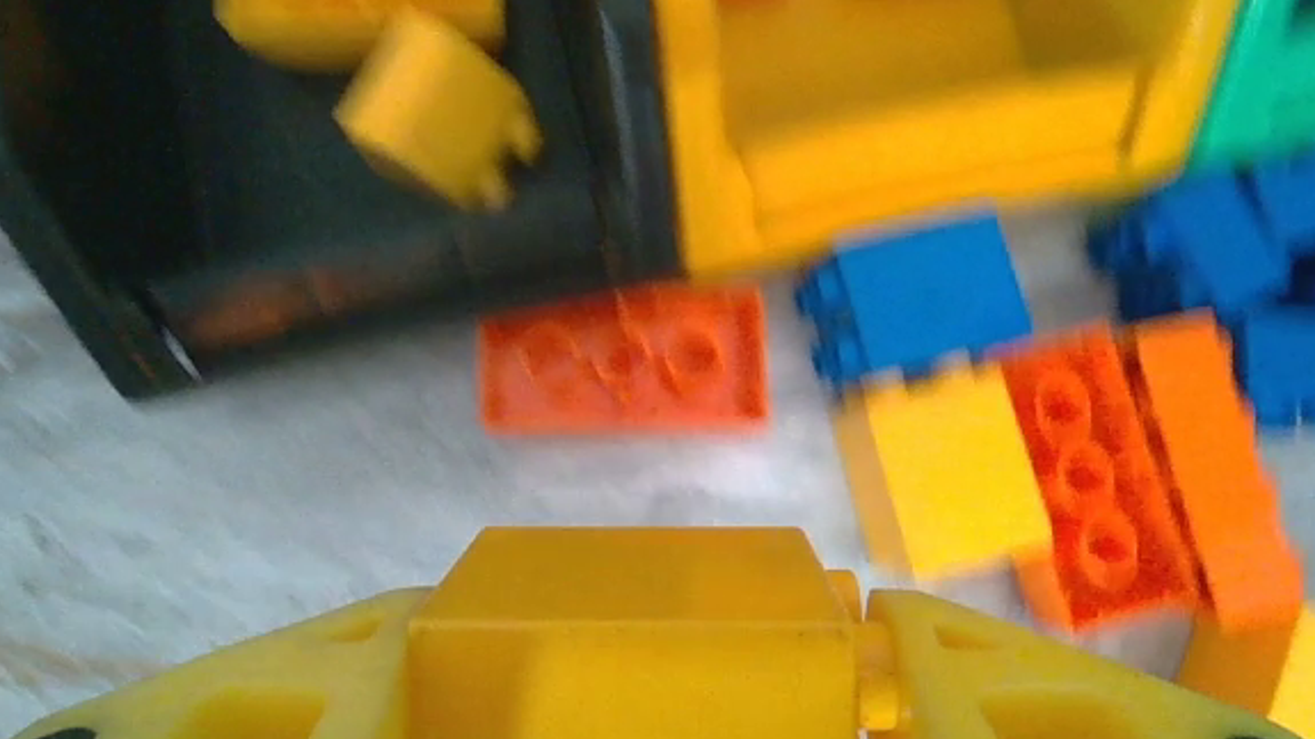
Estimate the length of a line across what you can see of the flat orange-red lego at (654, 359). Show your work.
Real span ≈ 6.3 cm
Edge pixels: (482, 366), (765, 356)
Span in the image = √((765 − 482)² + (366 − 356)²) = 283 px
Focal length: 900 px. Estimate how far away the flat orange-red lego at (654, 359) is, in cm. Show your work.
Distance from the camera = focal length × real span ÷ span in the image = 900 × 6.3 ÷ 283 = 20.0 cm
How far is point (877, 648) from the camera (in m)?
0.082
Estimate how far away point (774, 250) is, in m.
0.195
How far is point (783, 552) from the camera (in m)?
0.096
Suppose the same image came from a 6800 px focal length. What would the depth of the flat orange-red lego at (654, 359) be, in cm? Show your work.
Distance from the camera = focal length × real span ÷ span in the image = 6800 × 6.3 ÷ 283 = 151.4 cm
